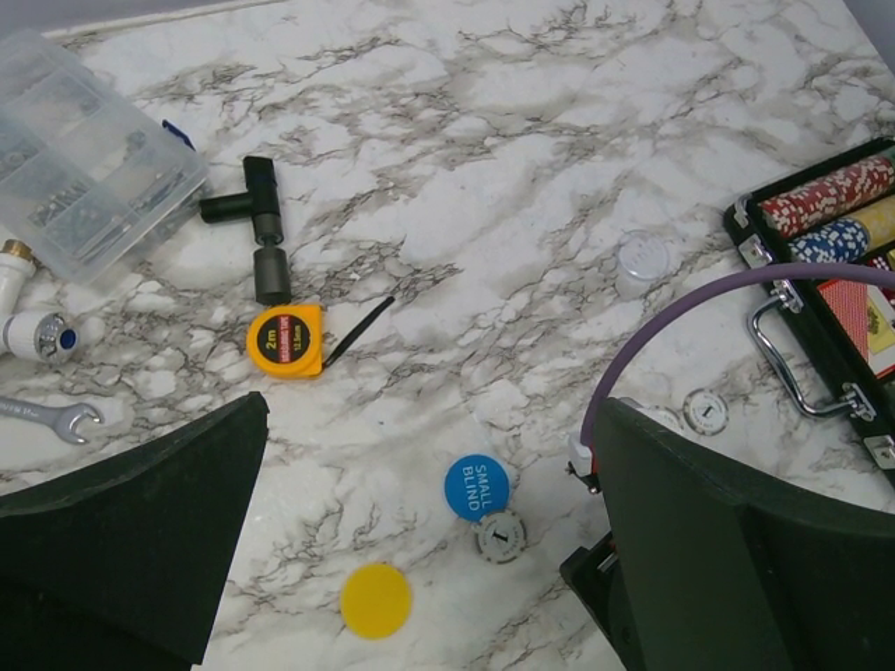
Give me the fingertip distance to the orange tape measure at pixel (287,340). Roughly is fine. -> 29 cm
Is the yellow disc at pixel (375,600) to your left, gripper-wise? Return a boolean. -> true
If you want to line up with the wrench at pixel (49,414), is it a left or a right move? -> left
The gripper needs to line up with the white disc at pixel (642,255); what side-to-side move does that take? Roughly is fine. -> right 18 cm
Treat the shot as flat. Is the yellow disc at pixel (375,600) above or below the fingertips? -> below
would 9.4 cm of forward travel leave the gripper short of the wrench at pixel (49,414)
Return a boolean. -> true
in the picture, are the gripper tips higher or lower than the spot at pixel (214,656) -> higher
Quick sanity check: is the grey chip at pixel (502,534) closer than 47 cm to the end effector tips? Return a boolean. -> true
